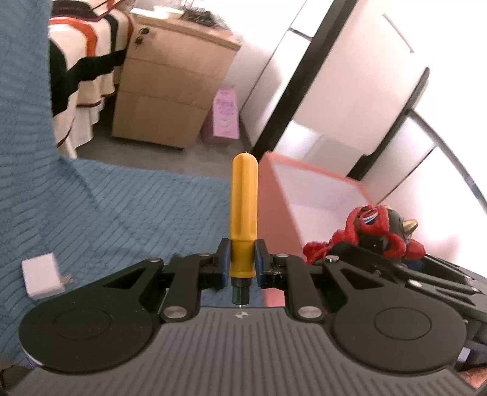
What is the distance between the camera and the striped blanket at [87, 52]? 412mm
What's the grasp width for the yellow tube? 19mm
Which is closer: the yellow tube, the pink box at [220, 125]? The yellow tube
